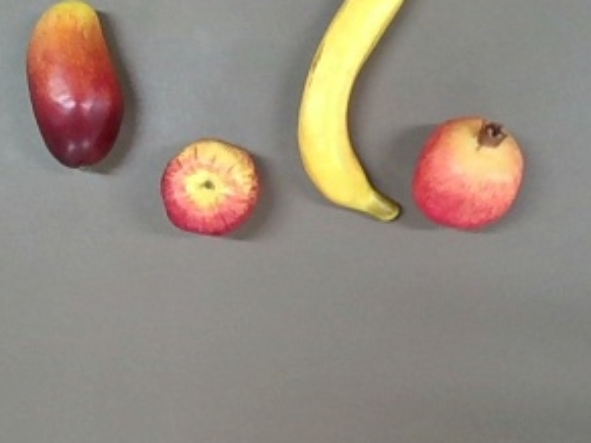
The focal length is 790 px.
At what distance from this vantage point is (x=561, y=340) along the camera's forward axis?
24.34 inches

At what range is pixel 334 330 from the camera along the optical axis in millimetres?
629

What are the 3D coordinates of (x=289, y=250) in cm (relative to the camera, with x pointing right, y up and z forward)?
(-0.5, -2.4, 62.8)

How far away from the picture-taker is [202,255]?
63.2 cm

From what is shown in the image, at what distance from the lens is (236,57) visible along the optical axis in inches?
24.55

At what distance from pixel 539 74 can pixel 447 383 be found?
0.25 meters

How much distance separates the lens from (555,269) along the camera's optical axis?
616 mm

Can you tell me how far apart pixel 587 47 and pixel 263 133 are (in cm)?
25.3

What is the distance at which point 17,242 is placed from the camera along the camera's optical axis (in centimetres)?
64.0

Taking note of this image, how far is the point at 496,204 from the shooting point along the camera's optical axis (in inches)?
21.77

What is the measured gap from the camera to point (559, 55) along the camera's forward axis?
1.998 feet

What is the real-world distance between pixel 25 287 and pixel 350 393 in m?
0.28

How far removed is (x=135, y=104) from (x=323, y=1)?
0.546 feet

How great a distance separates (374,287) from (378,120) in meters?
0.13

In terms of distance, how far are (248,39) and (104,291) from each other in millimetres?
231

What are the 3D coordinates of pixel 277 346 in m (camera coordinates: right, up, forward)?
(-0.015, -0.102, 0.632)

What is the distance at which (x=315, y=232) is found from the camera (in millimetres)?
626

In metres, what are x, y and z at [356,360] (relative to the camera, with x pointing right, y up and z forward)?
(0.049, -0.113, 0.629)
